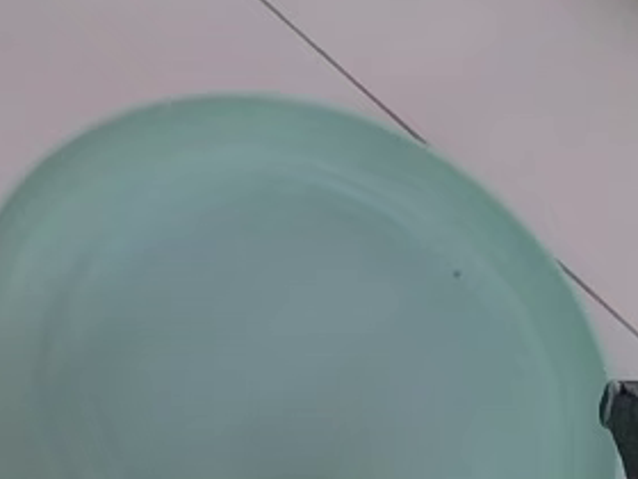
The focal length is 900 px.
The estimated depth of the surface at (x=479, y=375) from the camera is 309 millimetres.
Measured from the camera, the surface at (x=194, y=33) is 382 millimetres away.
Checking the surface at (x=358, y=471) against the surface at (x=415, y=188), the one with less depth is the surface at (x=358, y=471).
In camera coordinates, the surface at (x=454, y=436) has a depth of 291 millimetres.
The surface at (x=158, y=183) is at a depth of 305 millimetres.
The distance from the camera to the surface at (x=254, y=195) is 321 millimetres.
